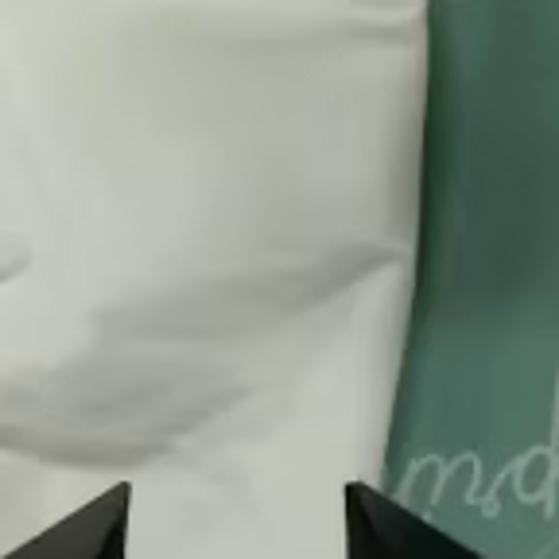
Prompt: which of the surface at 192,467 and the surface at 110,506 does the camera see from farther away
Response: Looks like the surface at 192,467.

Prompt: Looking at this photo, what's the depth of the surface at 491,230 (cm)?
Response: Roughly 21.8 centimetres from the viewpoint.

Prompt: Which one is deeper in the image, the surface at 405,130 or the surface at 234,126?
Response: The surface at 234,126 is the farther one.

